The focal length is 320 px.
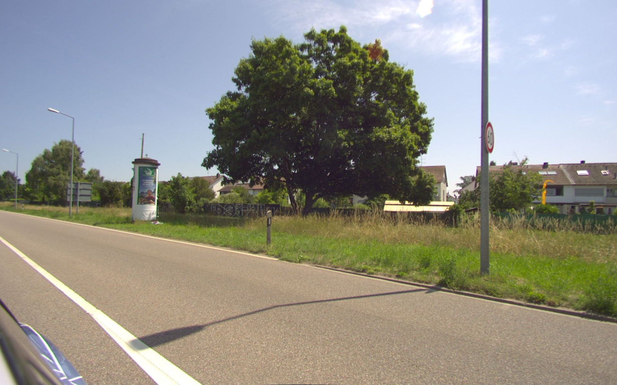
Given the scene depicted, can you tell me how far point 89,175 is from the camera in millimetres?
73399

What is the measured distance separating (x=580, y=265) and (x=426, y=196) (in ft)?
65.7

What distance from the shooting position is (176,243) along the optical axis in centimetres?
1163

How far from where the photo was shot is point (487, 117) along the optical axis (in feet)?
20.2

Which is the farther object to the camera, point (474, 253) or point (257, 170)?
point (257, 170)

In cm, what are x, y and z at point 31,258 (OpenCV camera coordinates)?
(-699, 168, 824)

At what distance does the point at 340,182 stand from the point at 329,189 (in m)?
1.18

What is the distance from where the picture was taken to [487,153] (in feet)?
20.0

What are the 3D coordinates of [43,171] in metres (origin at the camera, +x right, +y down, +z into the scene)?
(-56.93, -4.20, 70.03)

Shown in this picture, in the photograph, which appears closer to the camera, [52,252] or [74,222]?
[52,252]

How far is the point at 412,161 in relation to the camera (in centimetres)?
2076

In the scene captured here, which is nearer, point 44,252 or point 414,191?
point 44,252

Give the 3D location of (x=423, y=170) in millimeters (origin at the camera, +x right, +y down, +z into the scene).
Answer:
(9419, -1597, 25309)

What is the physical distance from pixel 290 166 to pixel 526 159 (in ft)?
60.2

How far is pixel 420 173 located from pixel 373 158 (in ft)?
23.3

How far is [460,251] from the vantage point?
319 inches

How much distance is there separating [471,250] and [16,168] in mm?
60510

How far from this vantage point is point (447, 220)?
29.3 metres

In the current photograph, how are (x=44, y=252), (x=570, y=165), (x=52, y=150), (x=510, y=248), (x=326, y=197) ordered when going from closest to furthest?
(x=510, y=248)
(x=44, y=252)
(x=326, y=197)
(x=570, y=165)
(x=52, y=150)

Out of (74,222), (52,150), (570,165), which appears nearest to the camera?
(74,222)

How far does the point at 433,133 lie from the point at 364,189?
7.09 meters

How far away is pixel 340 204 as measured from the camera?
59020 mm

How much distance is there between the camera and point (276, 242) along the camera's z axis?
35.8ft
